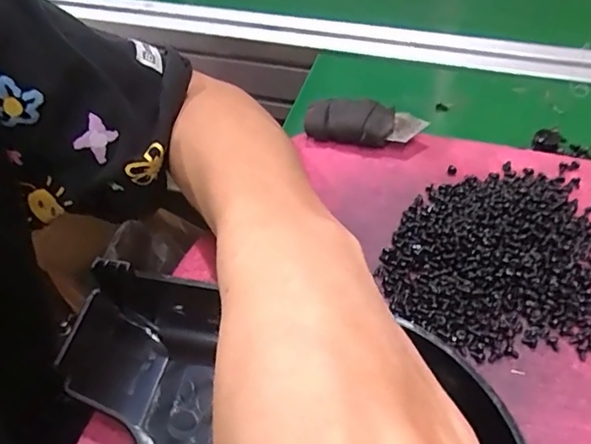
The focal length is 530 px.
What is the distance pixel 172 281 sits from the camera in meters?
0.226

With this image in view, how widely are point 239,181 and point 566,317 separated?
0.165 metres

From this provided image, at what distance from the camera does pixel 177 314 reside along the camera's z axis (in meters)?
0.240

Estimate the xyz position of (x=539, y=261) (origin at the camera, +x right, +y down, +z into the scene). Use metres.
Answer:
(0.120, 0.019, 0.260)

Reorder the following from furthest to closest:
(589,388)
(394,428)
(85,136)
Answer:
1. (85,136)
2. (589,388)
3. (394,428)

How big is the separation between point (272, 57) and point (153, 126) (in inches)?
7.07

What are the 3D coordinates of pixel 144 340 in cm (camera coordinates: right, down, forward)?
(-7.1, 5.5, 24.7)

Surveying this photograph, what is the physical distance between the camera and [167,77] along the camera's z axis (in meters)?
0.317

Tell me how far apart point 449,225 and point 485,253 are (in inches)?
0.90

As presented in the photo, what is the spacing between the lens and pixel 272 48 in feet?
1.445

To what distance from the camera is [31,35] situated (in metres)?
0.263

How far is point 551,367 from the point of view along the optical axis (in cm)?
23.7

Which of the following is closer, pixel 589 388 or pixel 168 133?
pixel 589 388

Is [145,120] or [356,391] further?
[145,120]

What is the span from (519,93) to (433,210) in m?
0.138

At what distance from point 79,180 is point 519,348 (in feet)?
0.814

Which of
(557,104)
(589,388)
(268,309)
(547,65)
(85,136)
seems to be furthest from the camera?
(547,65)

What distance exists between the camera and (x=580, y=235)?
27.5 cm

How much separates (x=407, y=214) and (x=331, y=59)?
17.8cm

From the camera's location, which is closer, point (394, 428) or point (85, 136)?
point (394, 428)

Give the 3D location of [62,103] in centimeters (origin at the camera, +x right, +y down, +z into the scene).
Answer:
(-12.1, -6.2, 27.4)

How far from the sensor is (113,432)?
0.230 metres

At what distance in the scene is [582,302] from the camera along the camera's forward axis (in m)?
0.252
